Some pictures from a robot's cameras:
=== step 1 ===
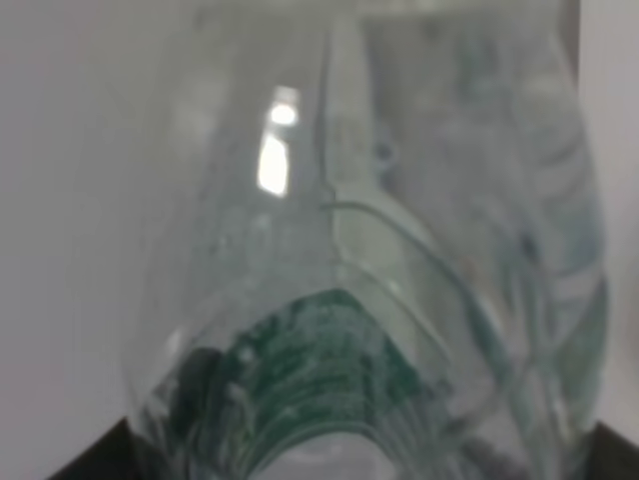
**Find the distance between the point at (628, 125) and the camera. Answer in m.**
0.222 meters.

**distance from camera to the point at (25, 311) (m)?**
0.310 meters.

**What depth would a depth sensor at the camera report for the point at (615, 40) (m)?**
0.214 meters.

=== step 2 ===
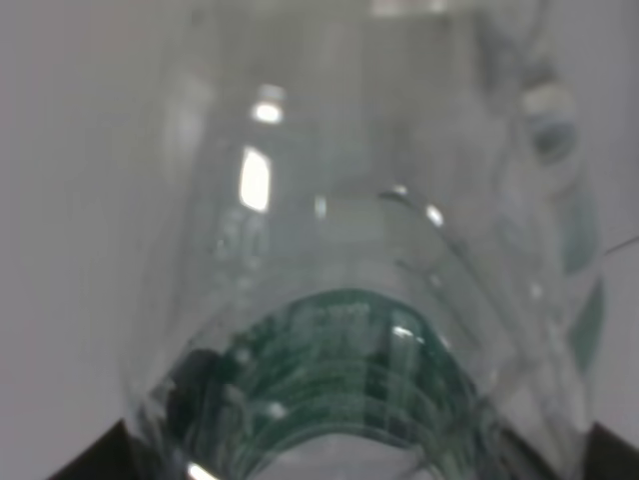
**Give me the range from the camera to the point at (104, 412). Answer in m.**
0.343 meters.

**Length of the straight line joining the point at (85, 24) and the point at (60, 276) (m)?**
0.123 meters.

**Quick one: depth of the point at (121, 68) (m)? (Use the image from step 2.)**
0.275 meters.

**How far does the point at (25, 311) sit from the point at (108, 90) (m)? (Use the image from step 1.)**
0.124 meters.

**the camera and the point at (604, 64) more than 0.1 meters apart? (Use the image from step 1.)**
Yes.

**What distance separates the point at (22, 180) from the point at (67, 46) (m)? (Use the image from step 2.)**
0.064 meters.

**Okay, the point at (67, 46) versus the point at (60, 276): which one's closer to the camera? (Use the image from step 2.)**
The point at (67, 46).

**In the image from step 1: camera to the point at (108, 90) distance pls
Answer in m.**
0.265 meters.

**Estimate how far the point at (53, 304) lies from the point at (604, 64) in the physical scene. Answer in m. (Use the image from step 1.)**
0.272 meters.

